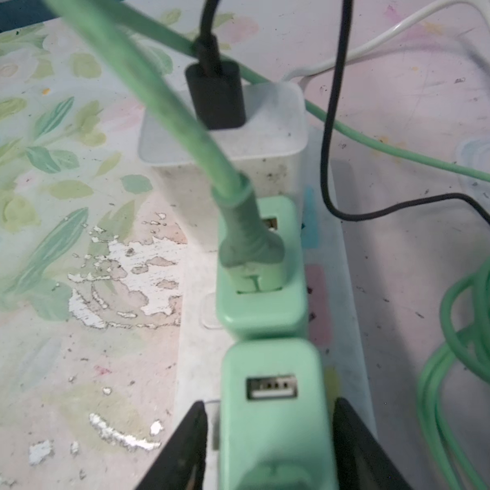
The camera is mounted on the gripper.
[INFO] shift to point the fingers at the white adapter @ (227, 135) (cm; use signs: + is right and up): [-1, +8]
[INFO] fingertips to the white adapter @ (227, 135) along approach axis (cm): 3
[INFO] tool tip to the mint-green USB plug @ (274, 419) (cm): 3
